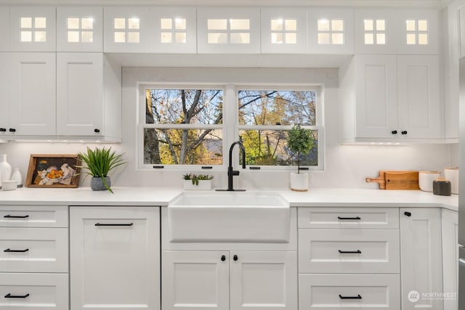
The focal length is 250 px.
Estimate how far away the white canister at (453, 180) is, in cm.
201.4
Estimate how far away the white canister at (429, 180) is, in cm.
212.3
